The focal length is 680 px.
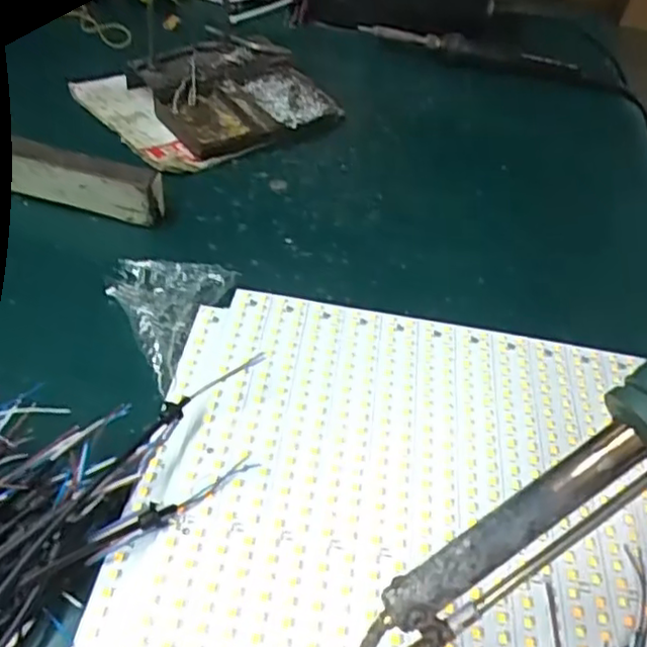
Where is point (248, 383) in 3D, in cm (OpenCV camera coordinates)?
(-3.3, 2.6, 29.4)

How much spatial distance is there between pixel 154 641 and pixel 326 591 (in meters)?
0.058

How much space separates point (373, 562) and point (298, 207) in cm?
23.2

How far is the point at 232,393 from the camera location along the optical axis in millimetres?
289

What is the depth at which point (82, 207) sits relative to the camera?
14.82 inches

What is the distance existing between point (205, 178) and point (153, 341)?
145mm

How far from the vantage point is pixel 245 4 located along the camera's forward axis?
23.43 inches

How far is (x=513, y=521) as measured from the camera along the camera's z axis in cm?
18.7

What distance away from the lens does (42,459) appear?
255 millimetres

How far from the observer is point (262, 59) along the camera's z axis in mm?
488

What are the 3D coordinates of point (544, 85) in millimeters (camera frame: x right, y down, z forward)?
(178, -192, 547)

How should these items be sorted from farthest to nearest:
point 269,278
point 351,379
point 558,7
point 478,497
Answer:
point 558,7, point 269,278, point 351,379, point 478,497

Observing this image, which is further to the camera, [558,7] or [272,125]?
[558,7]

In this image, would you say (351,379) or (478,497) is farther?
(351,379)

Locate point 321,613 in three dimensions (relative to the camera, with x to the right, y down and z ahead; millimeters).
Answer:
(-1, 97, 228)

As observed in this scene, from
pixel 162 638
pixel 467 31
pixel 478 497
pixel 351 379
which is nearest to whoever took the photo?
pixel 162 638

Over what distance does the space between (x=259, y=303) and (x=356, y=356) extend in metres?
0.055

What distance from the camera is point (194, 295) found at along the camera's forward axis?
342 millimetres

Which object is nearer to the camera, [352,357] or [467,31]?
[352,357]

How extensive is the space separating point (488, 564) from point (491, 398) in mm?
126

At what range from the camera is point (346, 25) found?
0.574 meters

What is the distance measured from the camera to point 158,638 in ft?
0.707

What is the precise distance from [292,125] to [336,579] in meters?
0.311
